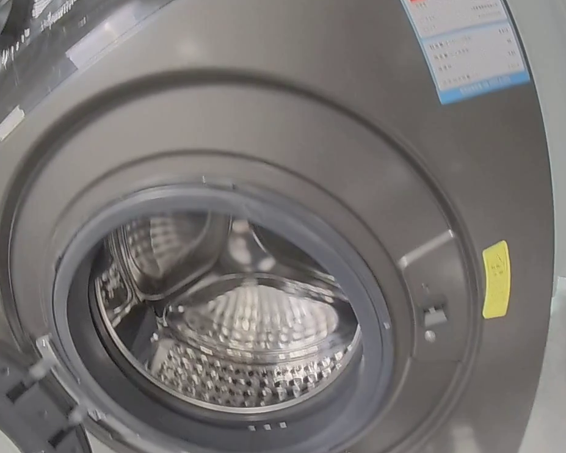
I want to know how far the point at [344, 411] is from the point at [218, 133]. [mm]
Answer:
Roughly 253 millimeters
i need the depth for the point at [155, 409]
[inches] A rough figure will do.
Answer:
Roughly 13 inches
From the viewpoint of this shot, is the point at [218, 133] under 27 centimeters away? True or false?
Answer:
True
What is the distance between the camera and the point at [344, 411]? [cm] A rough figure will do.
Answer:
Roughly 26 centimeters
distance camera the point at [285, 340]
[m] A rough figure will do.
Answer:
Roughly 0.54 meters
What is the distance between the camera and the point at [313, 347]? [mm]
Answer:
Roughly 543 millimeters
